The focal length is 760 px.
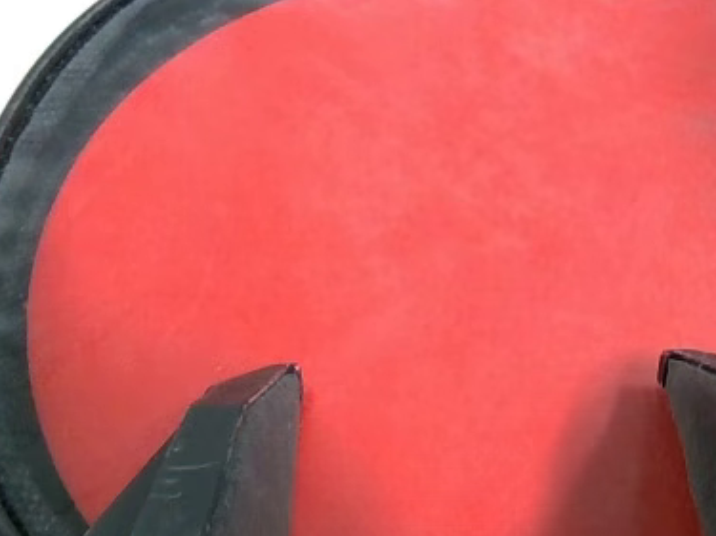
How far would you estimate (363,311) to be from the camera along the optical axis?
0.384 ft

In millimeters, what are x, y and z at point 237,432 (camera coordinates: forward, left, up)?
(79, 12, -17)

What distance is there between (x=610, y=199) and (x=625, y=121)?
0.02 m

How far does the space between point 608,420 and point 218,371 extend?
0.188 feet

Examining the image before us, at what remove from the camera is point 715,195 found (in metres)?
0.13

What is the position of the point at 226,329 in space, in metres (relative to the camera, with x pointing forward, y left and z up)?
(0.115, 0.020, -0.009)

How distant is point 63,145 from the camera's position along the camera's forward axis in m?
0.13

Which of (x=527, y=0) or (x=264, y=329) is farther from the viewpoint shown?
(x=527, y=0)

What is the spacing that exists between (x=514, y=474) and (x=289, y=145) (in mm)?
68

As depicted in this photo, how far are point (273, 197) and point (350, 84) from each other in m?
0.03

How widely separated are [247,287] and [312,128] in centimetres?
3.4

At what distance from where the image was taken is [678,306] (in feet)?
0.38

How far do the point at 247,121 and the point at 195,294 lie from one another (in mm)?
36

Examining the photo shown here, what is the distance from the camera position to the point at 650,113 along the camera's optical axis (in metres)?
0.14

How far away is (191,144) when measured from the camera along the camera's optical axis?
0.13 m

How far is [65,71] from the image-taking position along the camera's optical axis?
14.2 centimetres

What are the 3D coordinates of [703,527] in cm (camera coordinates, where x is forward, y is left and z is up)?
(9.0, -4.3, -3.2)

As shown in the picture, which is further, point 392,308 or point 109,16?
point 109,16

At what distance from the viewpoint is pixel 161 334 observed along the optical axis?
4.48 inches

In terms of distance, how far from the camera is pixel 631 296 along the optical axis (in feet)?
0.39

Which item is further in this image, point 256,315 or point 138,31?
point 138,31
